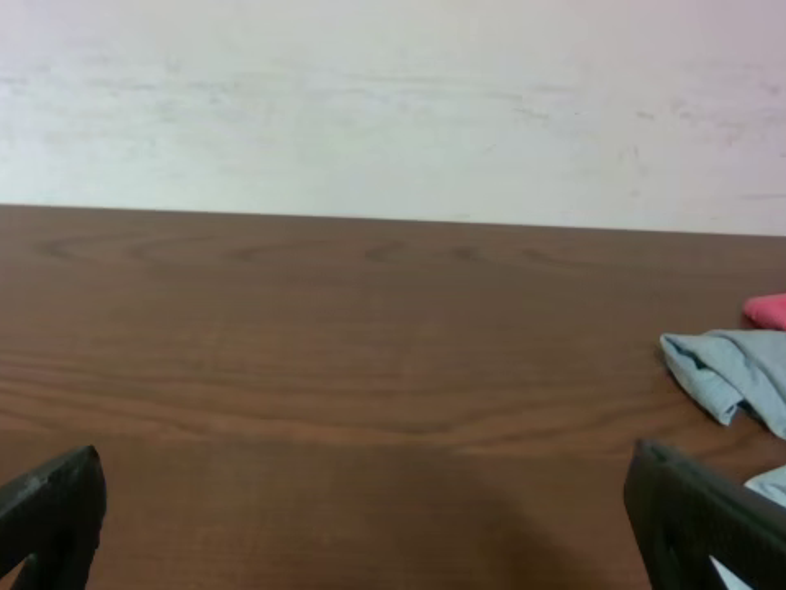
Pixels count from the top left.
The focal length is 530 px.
Q1. Which way is the light-blue cloth garment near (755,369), left or right of the gripper jaws?
(A) left
(B) right
A1. (B) right

Q2. Looking down the gripper's axis, how far ahead of the tips is the light-blue cloth garment?
(A) 0.12 m
(B) 0.23 m
A2. (B) 0.23 m

